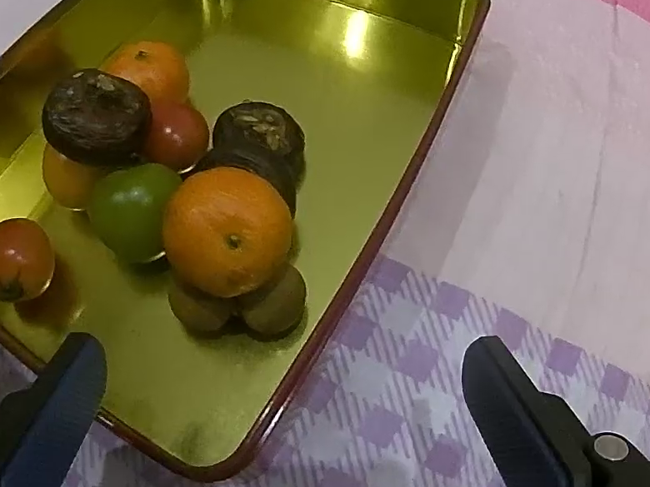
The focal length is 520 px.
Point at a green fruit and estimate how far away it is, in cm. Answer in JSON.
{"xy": [124, 209], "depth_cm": 17.6}
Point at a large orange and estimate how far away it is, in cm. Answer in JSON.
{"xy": [227, 224], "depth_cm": 14.2}
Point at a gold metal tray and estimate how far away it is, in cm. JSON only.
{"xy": [356, 32], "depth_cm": 26.0}
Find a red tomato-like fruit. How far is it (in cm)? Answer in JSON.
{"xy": [13, 261], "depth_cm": 16.8}
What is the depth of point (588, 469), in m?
0.063
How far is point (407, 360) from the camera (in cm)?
17.1
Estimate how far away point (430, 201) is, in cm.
20.6
